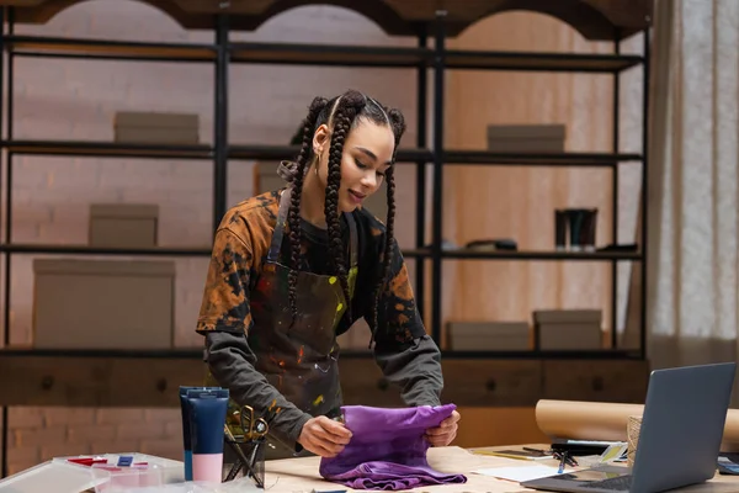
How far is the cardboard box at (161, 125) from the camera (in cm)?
432.4
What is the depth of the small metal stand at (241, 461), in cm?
184.1
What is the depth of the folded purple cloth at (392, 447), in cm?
195.2
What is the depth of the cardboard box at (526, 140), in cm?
446.9
